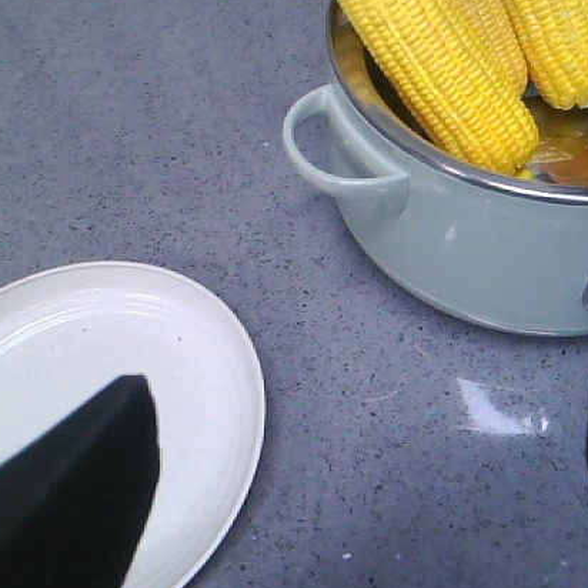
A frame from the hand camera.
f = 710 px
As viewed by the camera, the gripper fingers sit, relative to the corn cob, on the left.
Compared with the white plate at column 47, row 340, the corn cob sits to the right in the photo.
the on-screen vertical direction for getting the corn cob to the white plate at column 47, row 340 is down
